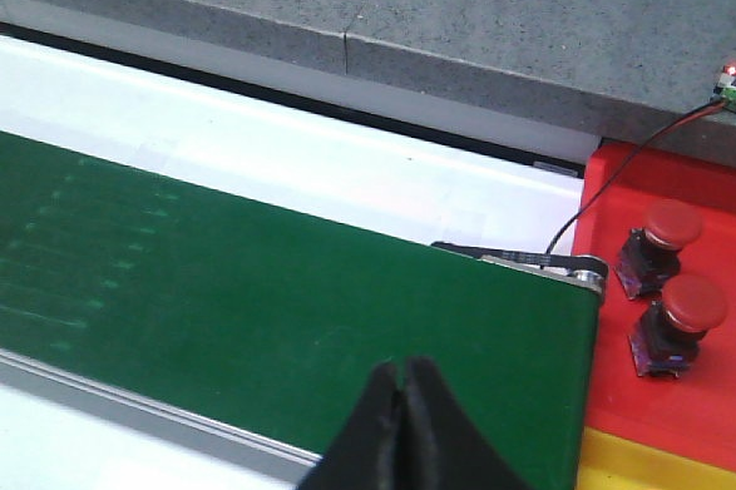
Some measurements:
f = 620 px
Would shifting the gripper to the left, as the camera sees it, shrink its sideways misalignment with the red button at column 695, row 302? no
If the photo were rotated a quarter turn clockwise, would the red button at column 695, row 302 end up nearer the bottom or top? bottom
